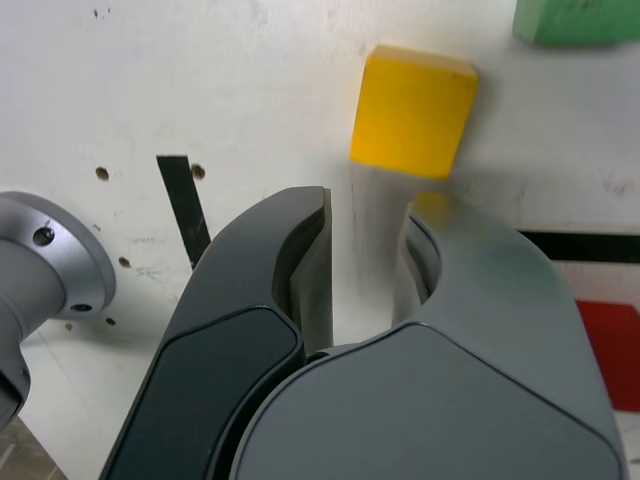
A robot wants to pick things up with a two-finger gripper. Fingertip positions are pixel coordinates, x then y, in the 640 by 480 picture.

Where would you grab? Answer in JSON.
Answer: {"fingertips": [[338, 89], [481, 117]]}

